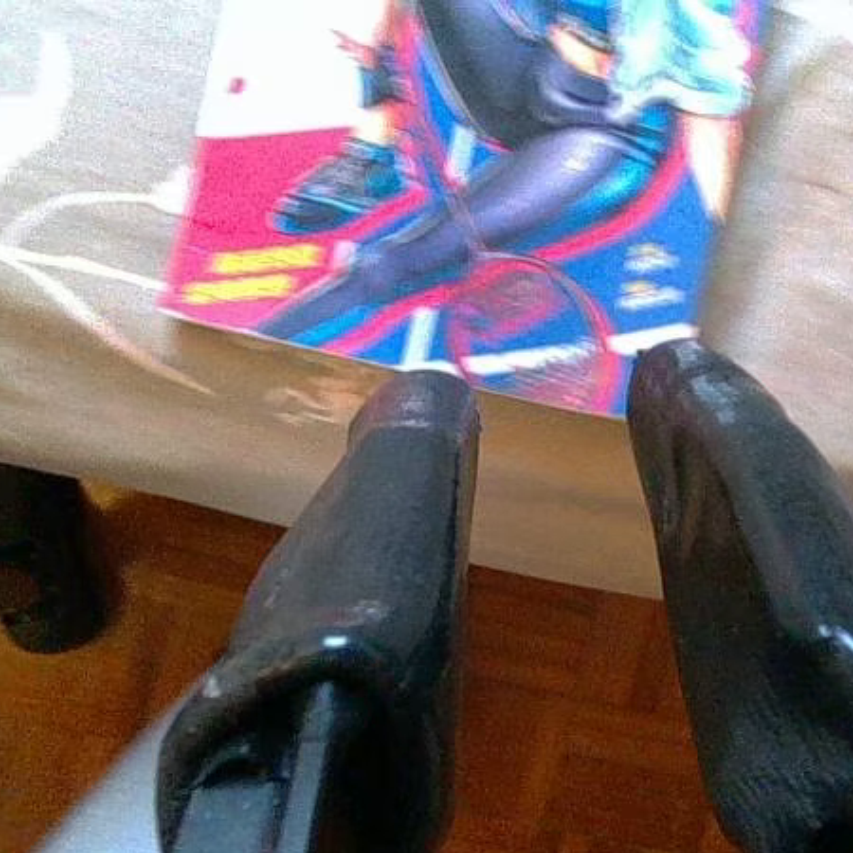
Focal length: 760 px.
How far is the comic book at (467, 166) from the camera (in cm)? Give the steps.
Actual size ≈ 15.1 cm
Edge pixels: (199, 114), (720, 216)
Size in pixels = √((720 - 199)² + (216 - 114)²) = 531 px
Distance = focal length × actual size / size in pixels = 760 × 15.1 / 531 = 21.6 cm
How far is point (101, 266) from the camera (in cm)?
22.0
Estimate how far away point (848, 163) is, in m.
0.221
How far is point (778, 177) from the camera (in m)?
0.220
